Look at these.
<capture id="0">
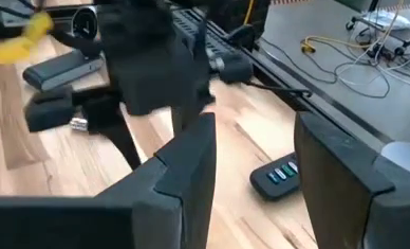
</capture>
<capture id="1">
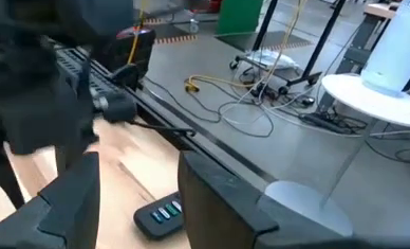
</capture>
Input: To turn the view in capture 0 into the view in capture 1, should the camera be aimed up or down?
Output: Up
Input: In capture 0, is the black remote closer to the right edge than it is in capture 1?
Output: Yes
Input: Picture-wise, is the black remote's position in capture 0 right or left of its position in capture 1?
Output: Right
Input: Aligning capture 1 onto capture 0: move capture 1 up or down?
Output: Up
